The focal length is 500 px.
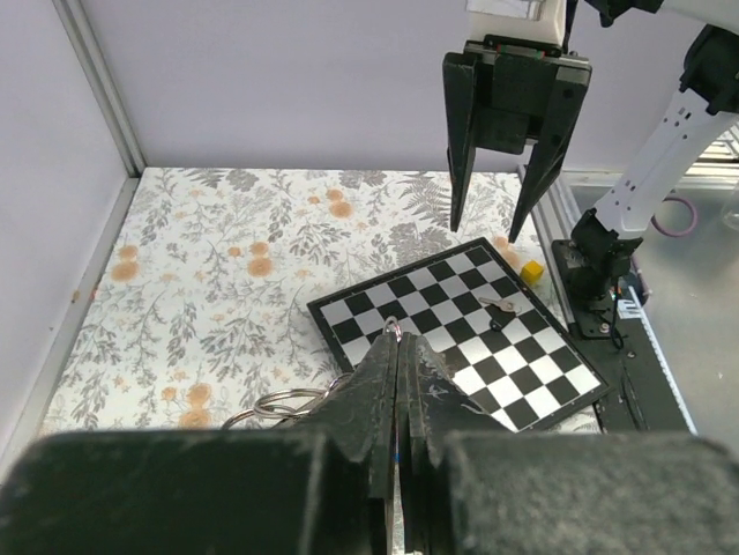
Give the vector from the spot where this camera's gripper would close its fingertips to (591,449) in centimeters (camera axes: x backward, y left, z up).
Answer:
(11.7, -0.4, 0.9)

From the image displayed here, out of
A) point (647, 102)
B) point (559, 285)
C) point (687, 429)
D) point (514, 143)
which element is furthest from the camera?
point (647, 102)

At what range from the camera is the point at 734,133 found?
1084 mm

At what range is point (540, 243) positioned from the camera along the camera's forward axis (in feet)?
2.78

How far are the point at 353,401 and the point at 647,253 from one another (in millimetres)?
891

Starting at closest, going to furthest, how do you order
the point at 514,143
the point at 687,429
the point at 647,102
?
the point at 514,143 < the point at 687,429 < the point at 647,102

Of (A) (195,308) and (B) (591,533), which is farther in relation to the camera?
(A) (195,308)

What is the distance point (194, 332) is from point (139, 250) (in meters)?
0.20

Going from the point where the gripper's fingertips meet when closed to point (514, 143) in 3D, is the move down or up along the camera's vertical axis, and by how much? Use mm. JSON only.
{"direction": "up", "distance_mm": 123}

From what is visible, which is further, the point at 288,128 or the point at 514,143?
the point at 288,128

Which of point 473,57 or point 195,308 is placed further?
point 195,308

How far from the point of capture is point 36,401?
0.65 meters

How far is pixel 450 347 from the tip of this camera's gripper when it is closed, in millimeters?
550

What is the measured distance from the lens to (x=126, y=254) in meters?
0.81

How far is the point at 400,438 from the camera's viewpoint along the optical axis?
8.0cm

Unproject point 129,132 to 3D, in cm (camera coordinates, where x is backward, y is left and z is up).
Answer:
(-90.7, 41.8, 25.4)

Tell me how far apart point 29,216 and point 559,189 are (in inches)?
33.51

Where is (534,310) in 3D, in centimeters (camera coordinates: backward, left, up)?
(-72.7, -24.8, -4.9)

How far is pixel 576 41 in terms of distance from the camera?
0.79 meters

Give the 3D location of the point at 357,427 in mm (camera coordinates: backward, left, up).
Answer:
(-77, 2, -23)

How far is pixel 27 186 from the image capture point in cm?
66.6

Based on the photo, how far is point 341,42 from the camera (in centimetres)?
80.0

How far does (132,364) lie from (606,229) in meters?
0.67

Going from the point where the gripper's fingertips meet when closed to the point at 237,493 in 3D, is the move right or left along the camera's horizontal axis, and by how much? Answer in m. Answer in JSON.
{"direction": "left", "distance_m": 0.019}

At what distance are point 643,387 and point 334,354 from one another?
43.5cm

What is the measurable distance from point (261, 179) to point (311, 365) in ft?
1.34

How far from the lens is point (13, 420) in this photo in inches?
24.92
